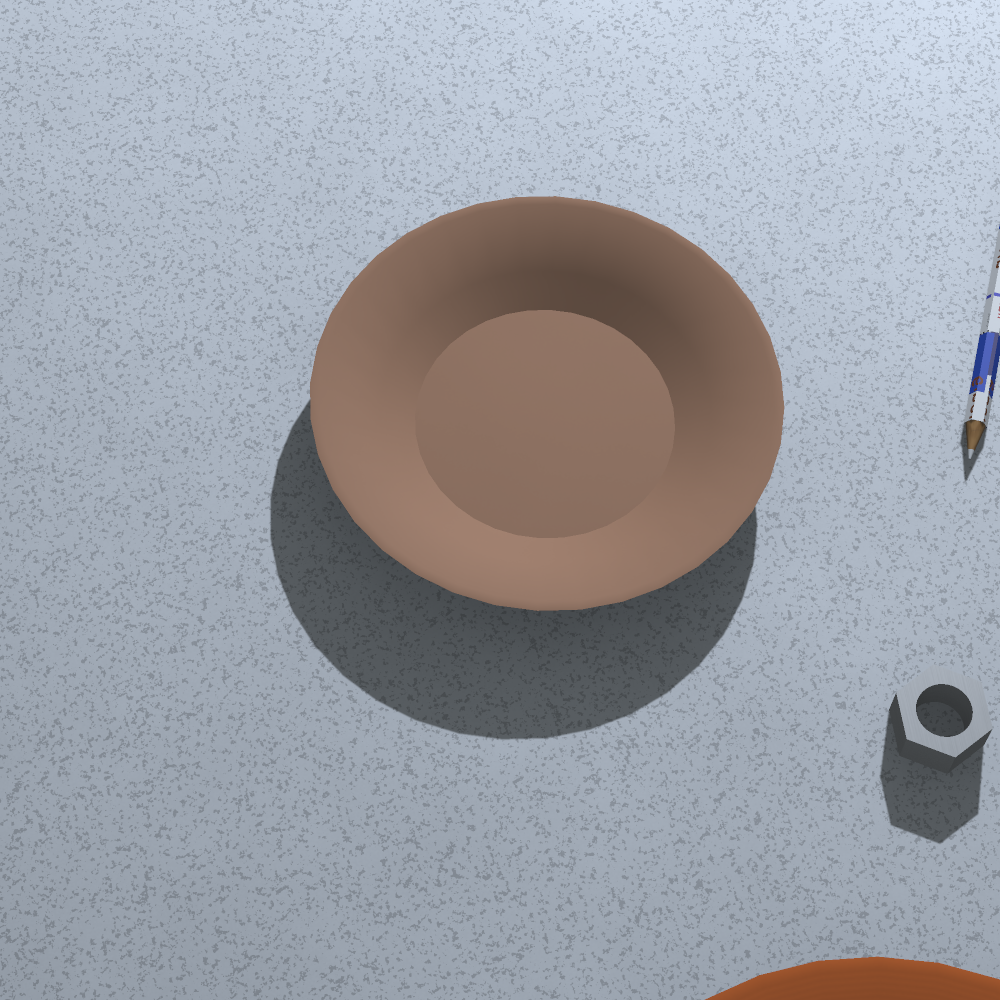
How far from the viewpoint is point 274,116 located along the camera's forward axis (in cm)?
85.9

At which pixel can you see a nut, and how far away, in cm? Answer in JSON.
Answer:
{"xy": [951, 695], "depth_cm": 76.2}

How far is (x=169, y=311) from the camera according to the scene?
0.824 meters

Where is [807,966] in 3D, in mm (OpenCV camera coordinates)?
(85, 129, 711)

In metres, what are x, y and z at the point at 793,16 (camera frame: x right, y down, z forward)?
(0.100, -0.165, 0.883)

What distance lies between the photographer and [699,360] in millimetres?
809

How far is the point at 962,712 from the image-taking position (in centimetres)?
76.4

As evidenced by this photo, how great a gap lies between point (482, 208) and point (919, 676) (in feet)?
0.666

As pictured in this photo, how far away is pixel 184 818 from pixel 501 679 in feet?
0.335

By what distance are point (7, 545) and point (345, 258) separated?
14.4 cm

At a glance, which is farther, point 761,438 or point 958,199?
point 958,199

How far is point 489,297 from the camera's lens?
2.693 ft

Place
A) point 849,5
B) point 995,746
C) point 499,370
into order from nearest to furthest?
1. point 995,746
2. point 499,370
3. point 849,5

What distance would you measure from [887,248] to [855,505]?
0.095 m

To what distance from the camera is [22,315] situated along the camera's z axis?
0.822 meters

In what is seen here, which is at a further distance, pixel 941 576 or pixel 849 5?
pixel 849 5

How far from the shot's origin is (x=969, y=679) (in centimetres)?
75.8

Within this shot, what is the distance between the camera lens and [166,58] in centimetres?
86.9
